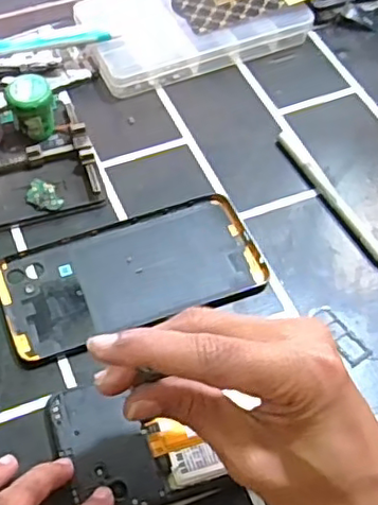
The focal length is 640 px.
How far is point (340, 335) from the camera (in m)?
0.376
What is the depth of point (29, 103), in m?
0.433
